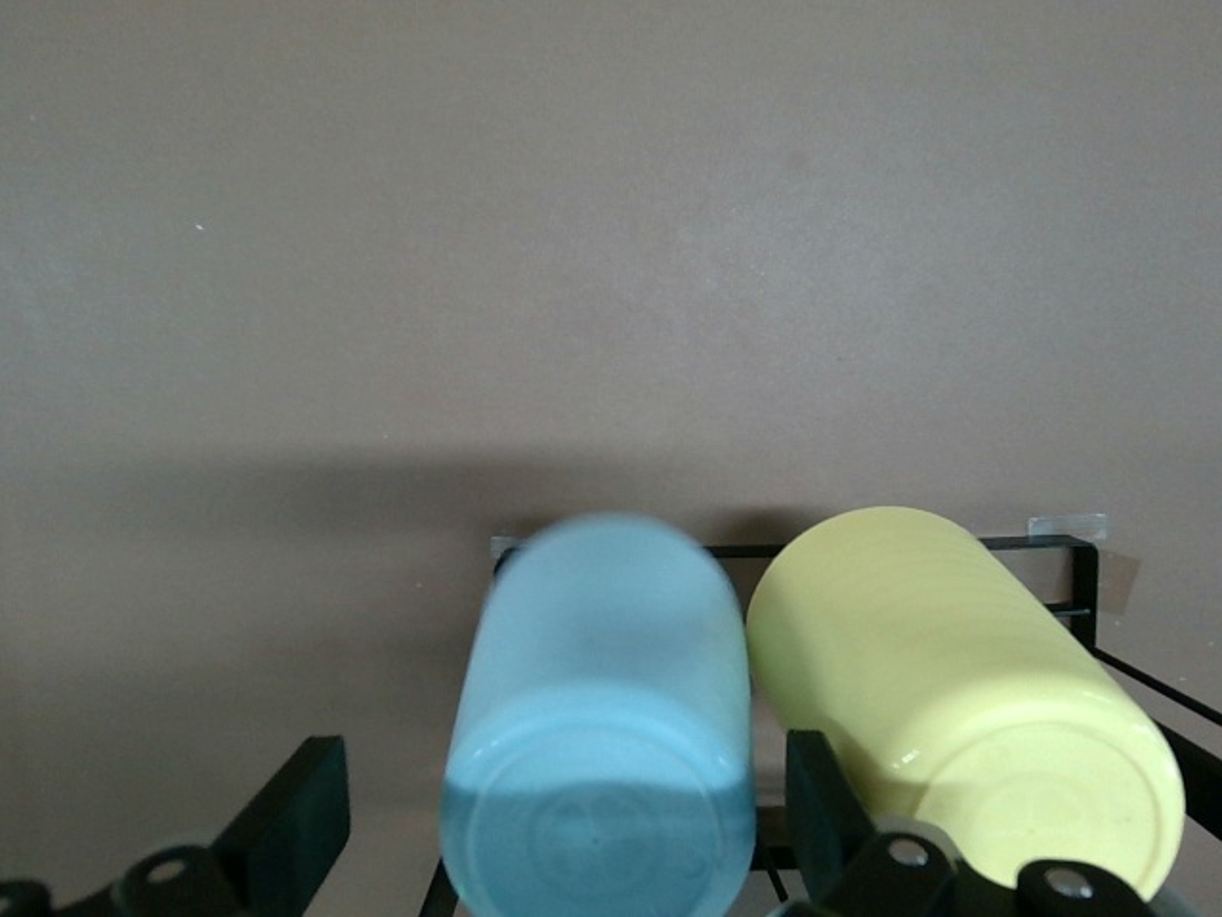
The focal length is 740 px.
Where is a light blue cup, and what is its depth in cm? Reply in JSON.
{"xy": [600, 791], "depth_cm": 13.3}
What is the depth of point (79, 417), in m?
0.279
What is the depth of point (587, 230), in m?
0.273
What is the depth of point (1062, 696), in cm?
12.6
